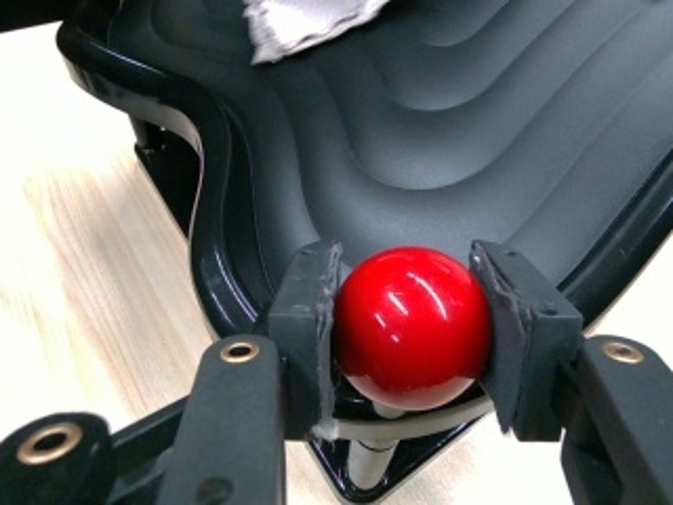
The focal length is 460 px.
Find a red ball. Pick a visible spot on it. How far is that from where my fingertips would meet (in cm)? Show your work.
Where the fingertips would meet: at (400, 287), depth ≈ 11.2 cm
Red ball: at (413, 329), depth ≈ 8.2 cm
Forward = object depth − fingertip depth = 8.2 − 11.2 = -3.0 cm
Right of the fingertips ≈ 0.0 cm
Down from the fingertips ≈ 0.5 cm
Total distance = √(forward² + right² + down²) = √((-3.0)² + 0.0² + 0.5²) = 3.0 cm
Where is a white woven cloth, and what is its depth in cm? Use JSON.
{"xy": [293, 26], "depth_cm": 20.1}
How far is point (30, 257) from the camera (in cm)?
26.3
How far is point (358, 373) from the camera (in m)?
0.09
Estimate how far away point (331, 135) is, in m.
0.17
